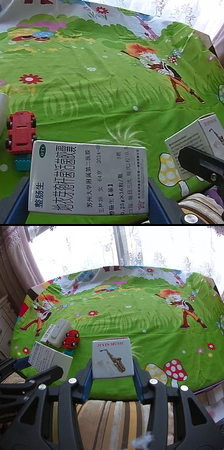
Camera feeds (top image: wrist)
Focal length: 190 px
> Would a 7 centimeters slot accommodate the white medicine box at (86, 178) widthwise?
Yep
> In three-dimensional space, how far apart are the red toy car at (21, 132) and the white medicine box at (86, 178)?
13.9 centimeters
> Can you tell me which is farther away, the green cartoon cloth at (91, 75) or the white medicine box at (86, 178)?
The green cartoon cloth
